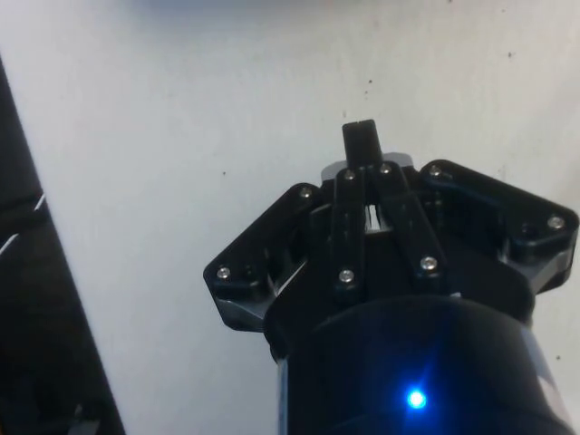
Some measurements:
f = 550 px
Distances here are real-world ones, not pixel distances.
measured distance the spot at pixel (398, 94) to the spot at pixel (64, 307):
133.7 cm
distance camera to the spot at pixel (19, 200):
128.7 cm
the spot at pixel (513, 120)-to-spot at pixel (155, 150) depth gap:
6.9 cm
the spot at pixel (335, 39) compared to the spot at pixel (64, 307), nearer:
the spot at pixel (335, 39)
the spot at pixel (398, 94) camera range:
43.3 cm
